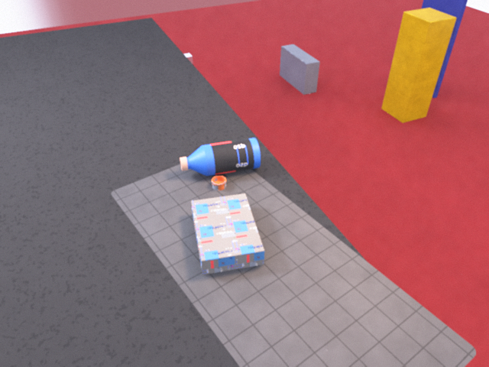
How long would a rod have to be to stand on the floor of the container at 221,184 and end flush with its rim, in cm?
1.3
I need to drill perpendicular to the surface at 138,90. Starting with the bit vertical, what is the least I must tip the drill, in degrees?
0
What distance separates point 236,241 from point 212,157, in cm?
23.7
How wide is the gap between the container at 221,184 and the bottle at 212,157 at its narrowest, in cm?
0.8
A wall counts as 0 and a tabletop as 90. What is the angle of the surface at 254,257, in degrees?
0
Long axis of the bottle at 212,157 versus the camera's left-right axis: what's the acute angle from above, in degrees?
15
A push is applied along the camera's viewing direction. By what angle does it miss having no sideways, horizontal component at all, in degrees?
51
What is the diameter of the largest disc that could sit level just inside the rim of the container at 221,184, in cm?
2.8
